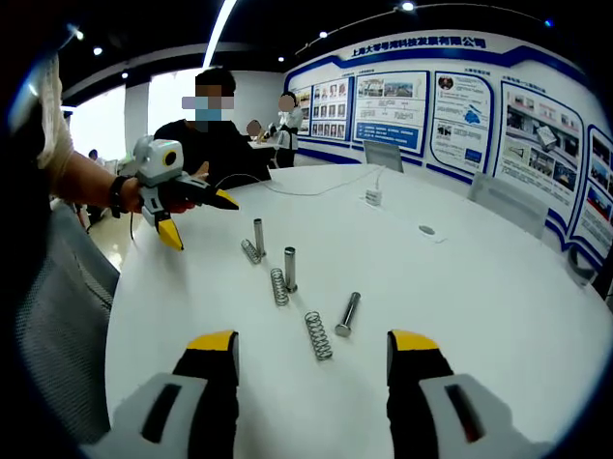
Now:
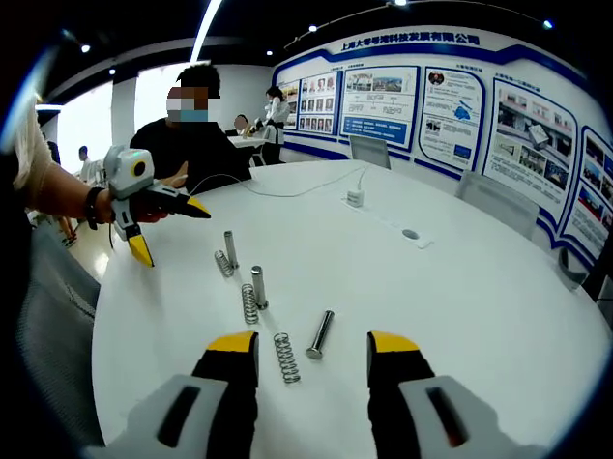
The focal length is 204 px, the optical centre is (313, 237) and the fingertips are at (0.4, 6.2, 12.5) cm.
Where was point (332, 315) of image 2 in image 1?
[358, 296]
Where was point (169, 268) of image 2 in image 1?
[196, 254]
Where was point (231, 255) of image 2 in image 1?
[259, 243]
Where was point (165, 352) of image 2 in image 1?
[190, 332]
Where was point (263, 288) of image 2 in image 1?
[294, 271]
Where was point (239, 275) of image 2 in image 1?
[267, 262]
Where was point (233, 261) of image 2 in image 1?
[261, 249]
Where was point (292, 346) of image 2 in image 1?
[323, 324]
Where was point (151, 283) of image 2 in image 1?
[176, 268]
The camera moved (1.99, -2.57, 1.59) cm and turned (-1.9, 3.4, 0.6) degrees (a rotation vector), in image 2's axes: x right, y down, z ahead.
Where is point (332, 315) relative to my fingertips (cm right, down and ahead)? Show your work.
In image 1: (358, 296)
Lens distortion: small
Corrected for the turn = (358, 296) rotated by (1.9, -3.4, -0.6) degrees = (346, 288)
Shift in y = 288 − 315 = -27 px
Pixels from centre = 288 − 237 = 51 px
Depth = (focal length × move down − pixels from centre × move ahead) / shift = (204 × (-2.57) − 51 × 1.59) / (-27) = (-524.28 − 81.09) / (-27) = -605.37 / (-27) = 22.4 cm
Right of the camera ≈ 2.2 cm
Down from the camera ≈ 9.0 cm
From the fingertips = (right, down, depth) − fingertips = (2.2, 9.0, 22.4) − (0.4, 6.2, 12.5) = (1.8, 2.8, 9.9) cm
Between the fingers? no
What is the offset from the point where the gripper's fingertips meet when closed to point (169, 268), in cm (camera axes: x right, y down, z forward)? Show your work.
In image 1: (196, 254)
Lens distortion: too large to triangulate
Depth ≈ 26.1 cm
Right of the camera ≈ -22.6 cm
Down from the camera ≈ 4.8 cm
From the fingertips = (right, down, depth) − fingertips = (-22.6, 4.8, 26.1) − (0.4, 6.2, 12.5) = (-23.0, -1.4, 13.6) cm
Between the fingers? no
